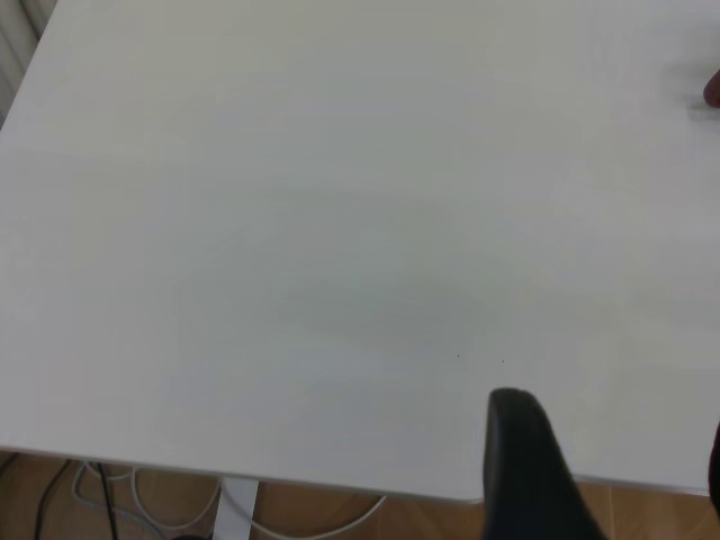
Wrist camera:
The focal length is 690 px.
<question>Depth reading at the point at x=296, y=410 in mm?</question>
<answer>475 mm.</answer>
<question>Depth reading at the point at x=335, y=468 in mm?</question>
<answer>459 mm.</answer>
<question>Need depth of the point at x=506, y=426 from the camera. [mm]</question>
<answer>108 mm.</answer>
<question>Which has the larger distance to the camera, the point at x=340, y=514 or the point at x=502, y=516?</question>
<answer>The point at x=340, y=514.</answer>
<question>Estimate depth: the point at x=251, y=158. [mm]</question>
<answer>564 mm.</answer>
